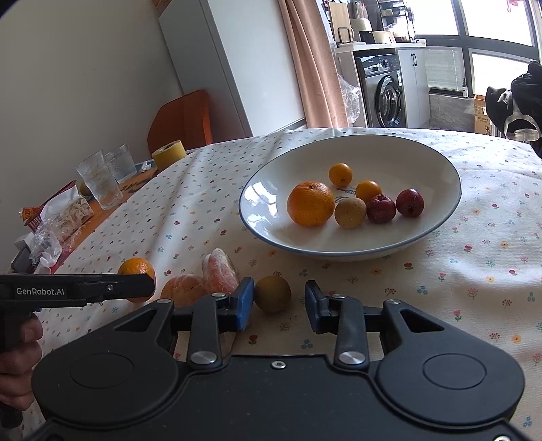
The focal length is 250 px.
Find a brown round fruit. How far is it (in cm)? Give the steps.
Location: (351, 210)
Endpoints: (334, 213), (366, 213)
Apparent size = 366 - 334 = 32 px
Physical size ~ 2.6 cm
Depth = focal length * physical size / apparent size = 250 * 2.6 / 32 = 20.3 cm
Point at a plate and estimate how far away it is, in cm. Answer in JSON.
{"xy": [399, 164], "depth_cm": 24.6}
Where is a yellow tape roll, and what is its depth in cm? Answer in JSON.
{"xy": [170, 153], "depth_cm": 52.9}
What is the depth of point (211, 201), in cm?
34.0
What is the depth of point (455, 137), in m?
0.315
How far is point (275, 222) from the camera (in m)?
0.234
